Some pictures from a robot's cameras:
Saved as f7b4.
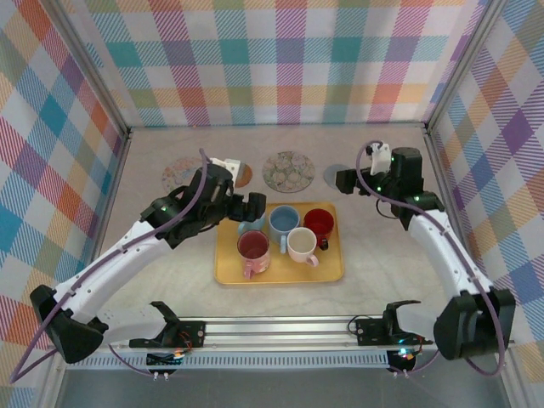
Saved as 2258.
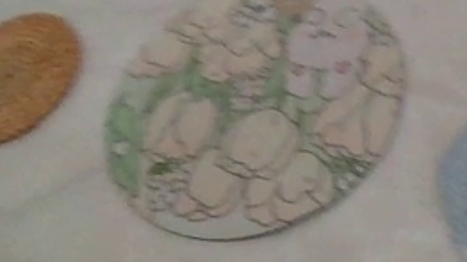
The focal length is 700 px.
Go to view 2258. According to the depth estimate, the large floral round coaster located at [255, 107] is 40.4 centimetres from the camera.
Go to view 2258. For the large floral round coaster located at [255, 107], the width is 18.3 centimetres.
